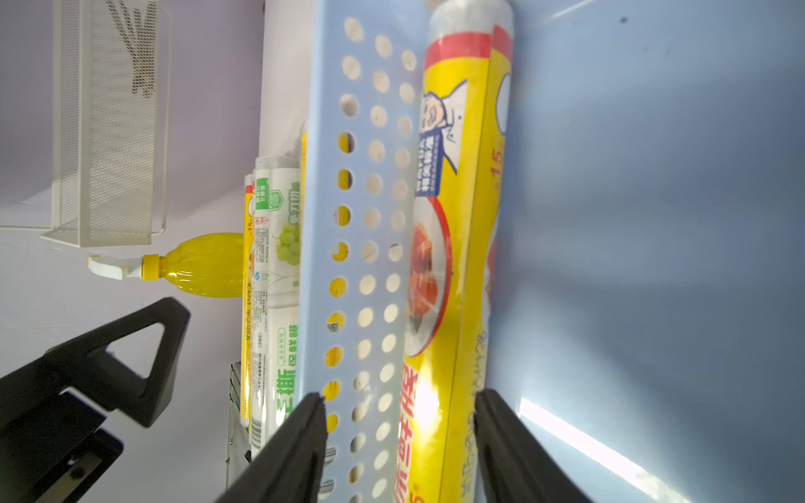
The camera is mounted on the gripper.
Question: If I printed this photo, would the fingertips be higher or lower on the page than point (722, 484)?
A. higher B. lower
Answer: A

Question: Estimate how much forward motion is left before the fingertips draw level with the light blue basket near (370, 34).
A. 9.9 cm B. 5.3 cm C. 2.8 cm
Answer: A

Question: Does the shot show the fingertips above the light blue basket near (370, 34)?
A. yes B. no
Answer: B

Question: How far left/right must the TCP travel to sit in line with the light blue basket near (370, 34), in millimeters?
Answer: left: 14 mm

